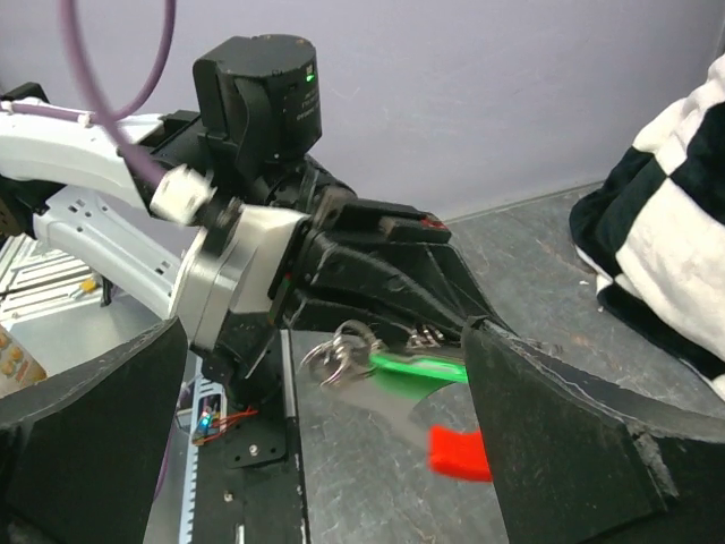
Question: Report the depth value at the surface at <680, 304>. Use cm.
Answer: Around 51.2cm.

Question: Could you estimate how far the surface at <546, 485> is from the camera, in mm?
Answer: 96mm or so.

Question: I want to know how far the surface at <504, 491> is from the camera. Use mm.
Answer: About 118mm.

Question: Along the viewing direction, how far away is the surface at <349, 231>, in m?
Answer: Around 0.251m.

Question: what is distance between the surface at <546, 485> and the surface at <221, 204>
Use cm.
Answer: approx 16.4cm

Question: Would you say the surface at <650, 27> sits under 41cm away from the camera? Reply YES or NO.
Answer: NO

